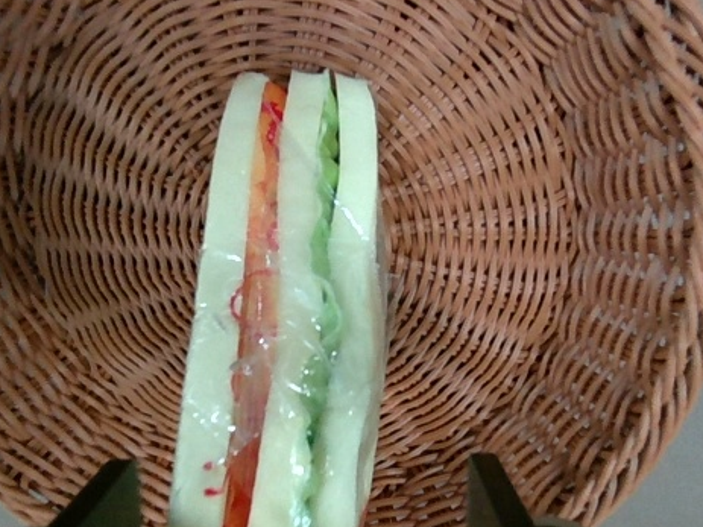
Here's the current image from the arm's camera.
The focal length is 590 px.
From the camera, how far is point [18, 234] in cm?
24.4 centimetres.
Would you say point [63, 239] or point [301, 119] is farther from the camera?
Point [63, 239].
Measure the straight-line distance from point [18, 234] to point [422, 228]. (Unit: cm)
16.3 centimetres.
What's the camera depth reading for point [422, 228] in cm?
22.2 centimetres.
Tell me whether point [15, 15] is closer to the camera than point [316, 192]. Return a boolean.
False
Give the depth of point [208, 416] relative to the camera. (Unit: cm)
14.3 centimetres.
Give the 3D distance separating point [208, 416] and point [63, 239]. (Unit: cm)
13.7 centimetres.
